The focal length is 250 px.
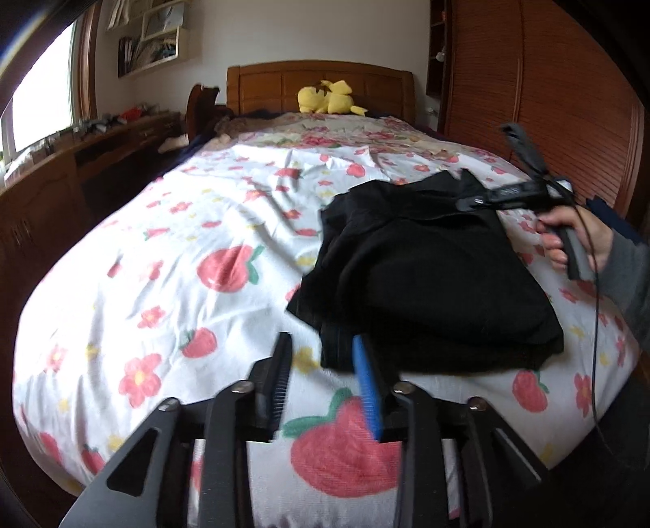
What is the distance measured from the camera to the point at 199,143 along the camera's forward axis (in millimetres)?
1022

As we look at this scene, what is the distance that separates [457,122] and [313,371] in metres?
1.815

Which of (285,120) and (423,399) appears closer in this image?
(423,399)

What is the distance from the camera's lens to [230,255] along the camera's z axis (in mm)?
296

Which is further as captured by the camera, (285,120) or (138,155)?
(285,120)

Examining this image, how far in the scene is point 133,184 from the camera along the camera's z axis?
986 mm

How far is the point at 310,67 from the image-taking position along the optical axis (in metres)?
1.369

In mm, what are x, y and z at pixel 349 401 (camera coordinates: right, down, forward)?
(17, 87, 160)

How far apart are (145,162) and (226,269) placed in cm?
143.1

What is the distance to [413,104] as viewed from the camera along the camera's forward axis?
63.35 inches

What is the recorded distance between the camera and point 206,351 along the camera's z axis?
193 millimetres

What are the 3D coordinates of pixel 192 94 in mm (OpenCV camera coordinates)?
(-645, -885, 855)

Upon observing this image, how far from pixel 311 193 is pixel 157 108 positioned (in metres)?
1.972

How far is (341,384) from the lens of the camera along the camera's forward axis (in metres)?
0.170

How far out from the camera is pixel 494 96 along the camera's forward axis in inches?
34.69

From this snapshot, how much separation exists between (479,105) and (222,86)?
179.4 cm

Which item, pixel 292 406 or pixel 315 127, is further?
pixel 315 127

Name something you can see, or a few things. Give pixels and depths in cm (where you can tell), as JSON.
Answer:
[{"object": "slatted wooden wardrobe", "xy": [549, 102]}, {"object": "wooden headboard", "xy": [284, 81], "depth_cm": 140.2}, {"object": "yellow plush toy", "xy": [327, 98], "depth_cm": 137.3}, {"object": "black garment", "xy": [431, 276]}, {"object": "wooden cabinet", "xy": [49, 195]}]
